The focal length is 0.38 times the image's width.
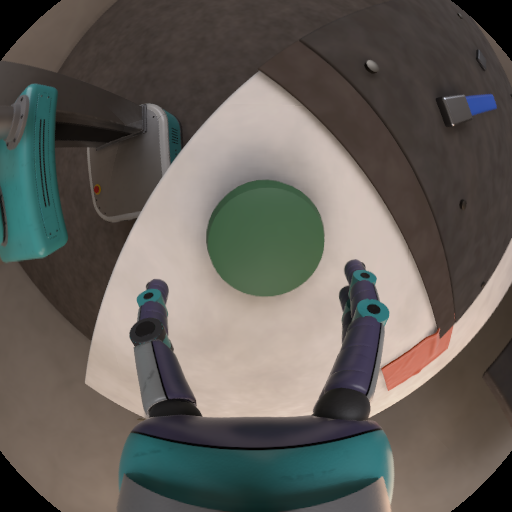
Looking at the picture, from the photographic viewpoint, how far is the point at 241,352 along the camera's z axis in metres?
0.271

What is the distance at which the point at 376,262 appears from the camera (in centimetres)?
21.1

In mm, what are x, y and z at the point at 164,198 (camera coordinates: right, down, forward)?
(-93, -58, 176)

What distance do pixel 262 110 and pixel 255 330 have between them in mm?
258

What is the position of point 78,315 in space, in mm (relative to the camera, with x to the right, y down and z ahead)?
(-1724, 578, 1258)

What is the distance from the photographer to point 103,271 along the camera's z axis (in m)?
1.057

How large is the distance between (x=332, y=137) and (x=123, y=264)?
277 millimetres

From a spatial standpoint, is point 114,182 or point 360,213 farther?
point 114,182

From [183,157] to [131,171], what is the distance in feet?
2.135

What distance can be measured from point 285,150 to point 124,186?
0.746m

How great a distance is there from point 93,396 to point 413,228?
235.9 centimetres

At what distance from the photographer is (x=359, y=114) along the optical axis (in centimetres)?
13.6

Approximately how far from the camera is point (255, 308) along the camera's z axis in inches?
9.20

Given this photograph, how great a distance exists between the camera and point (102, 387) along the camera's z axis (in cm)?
39.4

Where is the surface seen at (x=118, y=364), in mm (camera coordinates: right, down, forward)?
(-307, 242, 309)

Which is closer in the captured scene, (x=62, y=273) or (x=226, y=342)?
(x=226, y=342)

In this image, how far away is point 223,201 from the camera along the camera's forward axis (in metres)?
0.155

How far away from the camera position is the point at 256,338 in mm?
257

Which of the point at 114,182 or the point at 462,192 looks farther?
the point at 114,182

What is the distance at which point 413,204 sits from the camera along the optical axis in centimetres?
17.3

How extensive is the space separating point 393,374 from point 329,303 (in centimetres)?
37.5

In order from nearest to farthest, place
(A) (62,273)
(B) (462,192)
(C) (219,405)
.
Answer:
(B) (462,192), (C) (219,405), (A) (62,273)

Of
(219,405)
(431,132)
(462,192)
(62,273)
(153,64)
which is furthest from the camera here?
(62,273)
